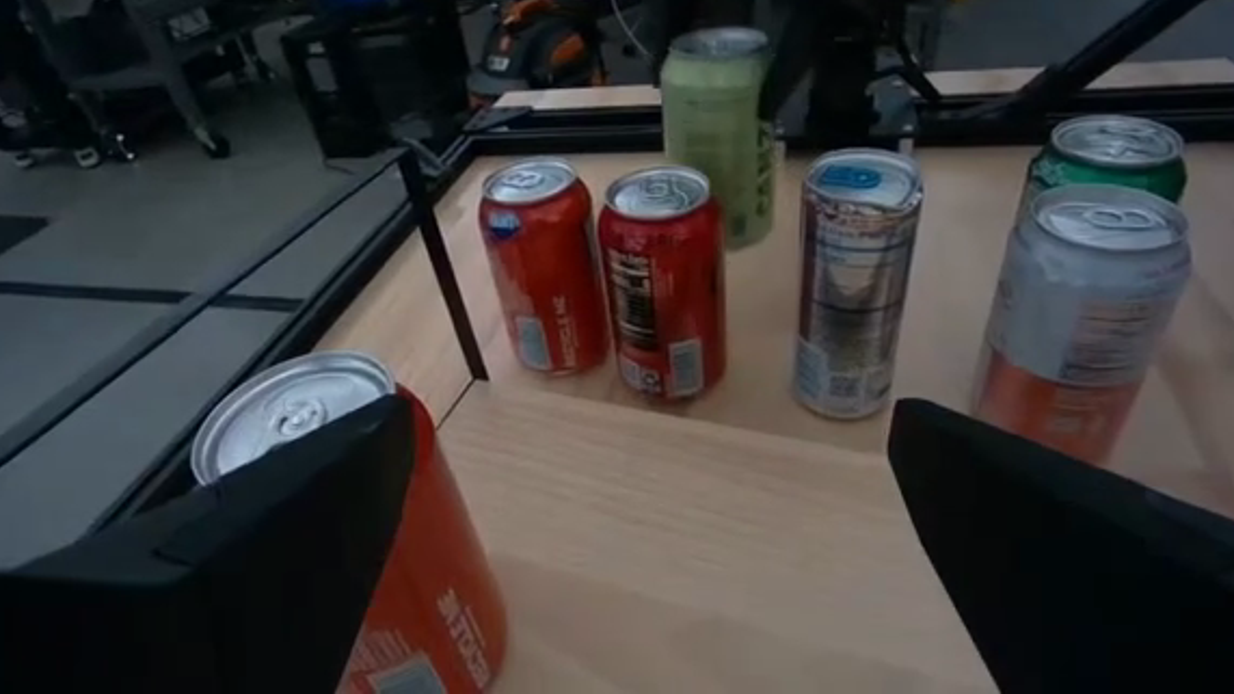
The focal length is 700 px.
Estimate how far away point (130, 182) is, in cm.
306.4
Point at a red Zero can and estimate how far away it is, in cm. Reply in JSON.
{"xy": [662, 217], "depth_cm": 33.9}
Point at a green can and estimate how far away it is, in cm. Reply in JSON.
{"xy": [1107, 150], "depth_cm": 32.0}
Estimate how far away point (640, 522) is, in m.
0.295
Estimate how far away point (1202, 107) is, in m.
0.573
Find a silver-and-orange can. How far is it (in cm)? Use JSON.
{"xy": [1098, 258], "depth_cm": 27.2}
